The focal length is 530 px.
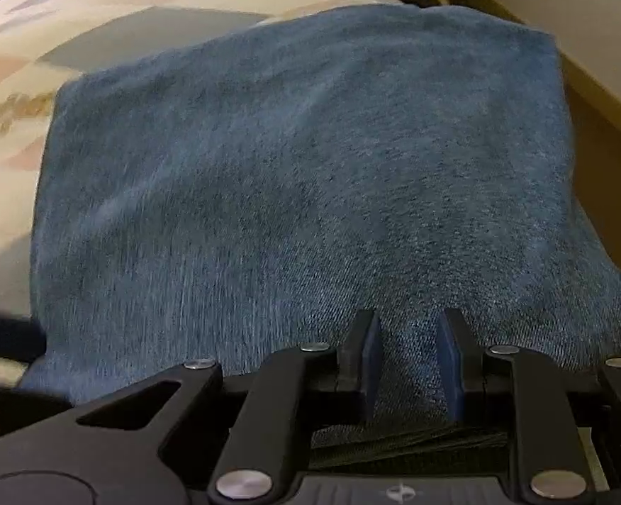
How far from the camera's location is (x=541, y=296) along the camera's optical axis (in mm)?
134

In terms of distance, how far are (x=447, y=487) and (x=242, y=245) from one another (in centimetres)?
12.3

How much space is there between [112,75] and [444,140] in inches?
6.92

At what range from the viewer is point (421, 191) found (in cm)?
16.5

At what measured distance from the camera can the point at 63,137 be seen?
0.756 feet

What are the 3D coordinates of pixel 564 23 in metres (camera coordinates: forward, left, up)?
(1.258, -0.694, 0.641)

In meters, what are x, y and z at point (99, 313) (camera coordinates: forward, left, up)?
(0.176, 0.075, -0.022)

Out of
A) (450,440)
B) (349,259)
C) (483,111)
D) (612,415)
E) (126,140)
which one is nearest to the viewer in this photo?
(612,415)

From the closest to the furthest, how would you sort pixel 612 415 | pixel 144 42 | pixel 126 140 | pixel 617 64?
pixel 612 415
pixel 126 140
pixel 144 42
pixel 617 64

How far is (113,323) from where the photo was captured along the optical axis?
0.561 feet

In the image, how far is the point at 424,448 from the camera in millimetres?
127

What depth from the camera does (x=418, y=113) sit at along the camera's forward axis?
0.626 feet

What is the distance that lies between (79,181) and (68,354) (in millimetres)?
81

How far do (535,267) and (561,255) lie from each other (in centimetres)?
1.1

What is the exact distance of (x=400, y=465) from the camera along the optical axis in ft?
0.43

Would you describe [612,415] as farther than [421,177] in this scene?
No

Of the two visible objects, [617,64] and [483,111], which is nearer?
[483,111]

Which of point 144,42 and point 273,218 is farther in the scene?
point 144,42

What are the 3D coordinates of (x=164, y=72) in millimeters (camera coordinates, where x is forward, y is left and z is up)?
(245, 75, 86)

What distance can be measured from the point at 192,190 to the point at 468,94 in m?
0.11

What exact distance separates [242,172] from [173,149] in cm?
4.2

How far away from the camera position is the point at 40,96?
1.284 ft

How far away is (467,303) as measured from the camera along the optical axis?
135mm
